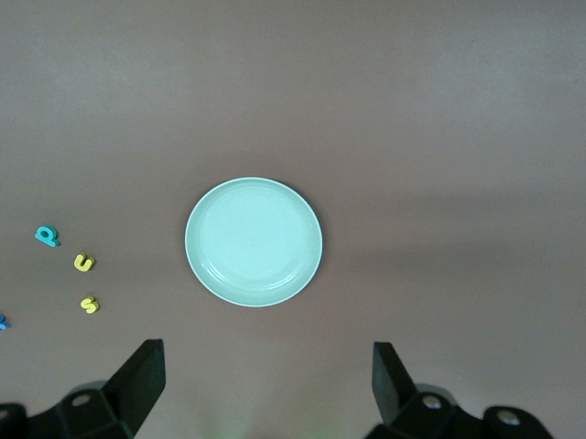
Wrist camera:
### I want to know how far the surface at x=90, y=412 is from the camera.
Roughly 10.1 centimetres.

### Find the distance between the surface at x=227, y=164 and the surface at x=122, y=346.
Roughly 35.5 centimetres.

### What's the spatial distance between the surface at x=90, y=412 and the surface at x=338, y=299?
Roughly 48.3 centimetres.

### How much more distant from the viewpoint is the surface at x=312, y=378 than the surface at x=227, y=164?
Roughly 9.5 centimetres.

### I need to know which of the surface at x=122, y=346 and the surface at x=292, y=27 is farther from the camera.
The surface at x=122, y=346.

### Looking at this photo, is the surface at x=338, y=299 or the surface at x=461, y=71 farther from where the picture was taken?
The surface at x=338, y=299.

